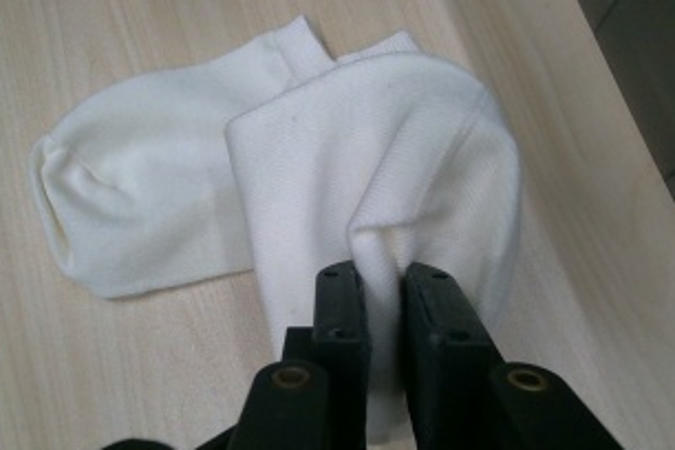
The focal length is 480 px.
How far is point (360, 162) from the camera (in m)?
0.104
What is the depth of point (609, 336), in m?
0.161
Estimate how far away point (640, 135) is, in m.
0.169
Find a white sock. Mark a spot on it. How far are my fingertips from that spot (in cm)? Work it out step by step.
Where the fingertips would meet: at (370, 292), depth ≈ 11.2 cm
White sock: at (373, 157), depth ≈ 10.3 cm
Ahead = object depth - fingertip depth = 10.3 - 11.2 = -0.9 cm
Right of the fingertips ≈ 0.0 cm
Down from the fingertips ≈ -3.0 cm
Distance = sqrt(ahead^2 + right^2 + down^2) = sqrt((-0.9)^2 + 0.0^2 + (-3.0)^2) = 3.1 cm
